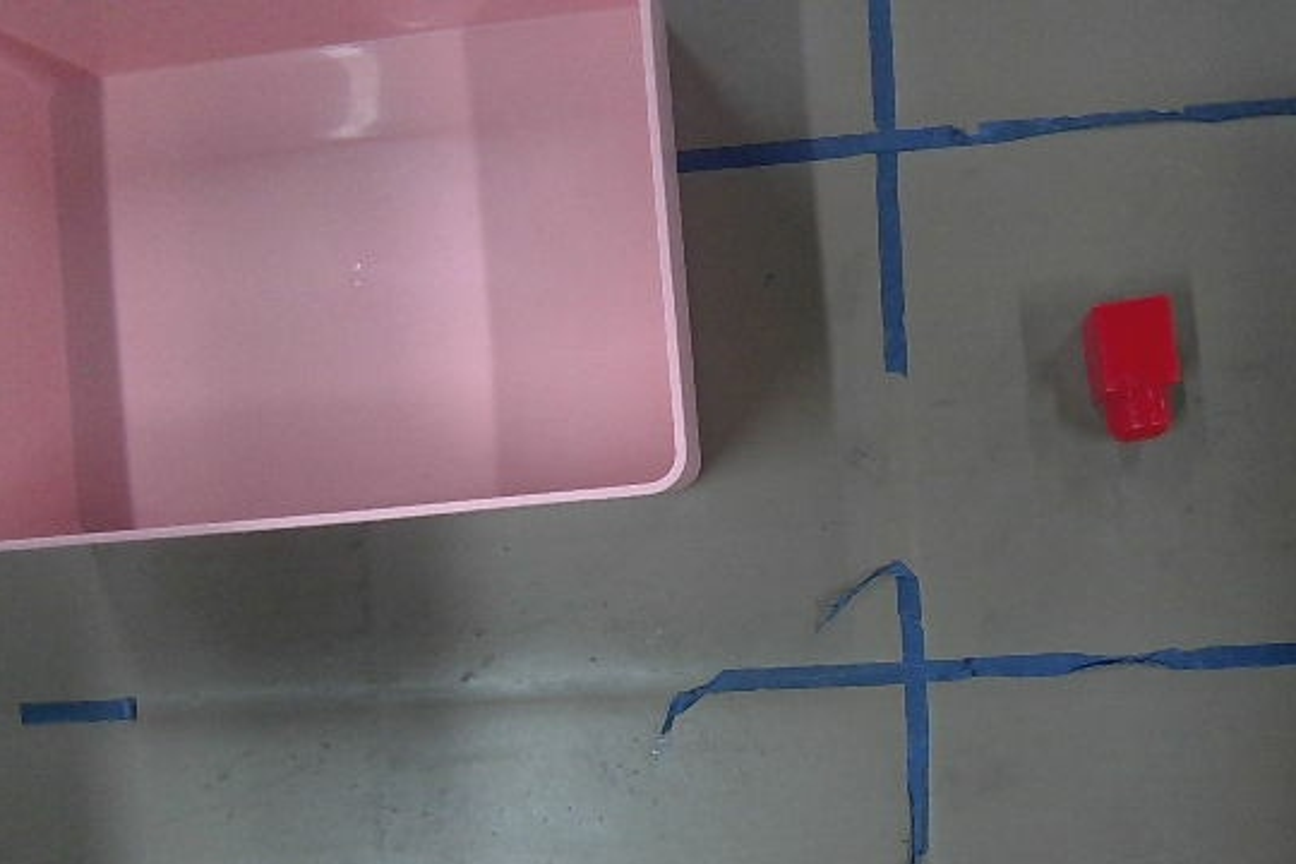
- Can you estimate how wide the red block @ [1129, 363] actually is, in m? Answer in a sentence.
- A grasp on the red block @ [1129, 363] requires a jaw opening of about 0.036 metres.
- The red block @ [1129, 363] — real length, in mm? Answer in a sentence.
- Taking its longest dimension, the red block @ [1129, 363] measures about 58 millimetres.
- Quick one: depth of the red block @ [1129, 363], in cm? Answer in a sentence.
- The depth of the red block @ [1129, 363] is 46.0 centimetres.
